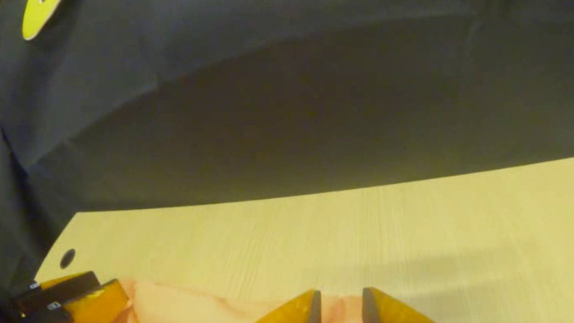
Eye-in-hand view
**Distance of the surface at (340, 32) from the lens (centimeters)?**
21.2 centimeters.

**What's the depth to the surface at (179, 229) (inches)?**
13.6 inches.

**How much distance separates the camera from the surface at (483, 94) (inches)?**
8.0 inches.

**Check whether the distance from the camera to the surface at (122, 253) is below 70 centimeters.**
Yep.

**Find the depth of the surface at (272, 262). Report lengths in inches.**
9.7 inches.

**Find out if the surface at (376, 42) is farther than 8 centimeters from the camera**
Yep.

